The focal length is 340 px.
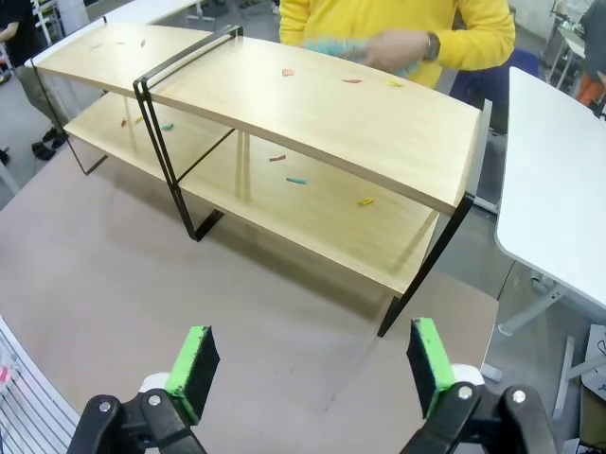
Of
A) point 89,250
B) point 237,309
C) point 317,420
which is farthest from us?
point 89,250

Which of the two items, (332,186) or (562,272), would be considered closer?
(332,186)

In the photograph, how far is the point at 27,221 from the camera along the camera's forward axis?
0.683 m

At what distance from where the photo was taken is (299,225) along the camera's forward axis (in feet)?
1.630

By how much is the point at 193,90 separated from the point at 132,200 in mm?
433

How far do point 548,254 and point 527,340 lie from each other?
43.87 inches

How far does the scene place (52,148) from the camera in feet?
6.403

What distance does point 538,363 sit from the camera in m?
1.399

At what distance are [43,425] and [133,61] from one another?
2.187 feet

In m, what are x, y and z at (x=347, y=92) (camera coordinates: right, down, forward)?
(0.054, -0.172, 0.392)

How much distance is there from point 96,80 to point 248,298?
1.488 ft

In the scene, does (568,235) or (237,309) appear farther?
(568,235)

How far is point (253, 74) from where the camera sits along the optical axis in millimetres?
414

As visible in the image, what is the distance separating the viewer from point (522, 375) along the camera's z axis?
1.375 metres

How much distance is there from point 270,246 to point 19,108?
348.5 cm

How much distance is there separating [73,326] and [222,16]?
3.381m

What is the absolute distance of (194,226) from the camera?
0.688 metres

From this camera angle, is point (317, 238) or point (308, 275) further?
point (308, 275)

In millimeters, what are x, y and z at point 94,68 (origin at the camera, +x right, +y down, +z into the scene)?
(-351, -277, 454)

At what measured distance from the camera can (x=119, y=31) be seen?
543 mm

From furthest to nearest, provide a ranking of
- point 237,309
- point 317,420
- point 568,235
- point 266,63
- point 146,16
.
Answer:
point 146,16, point 568,235, point 237,309, point 317,420, point 266,63

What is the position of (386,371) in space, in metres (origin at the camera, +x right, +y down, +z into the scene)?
(0.140, 0.231, 0.531)

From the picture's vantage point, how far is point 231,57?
1.461 feet
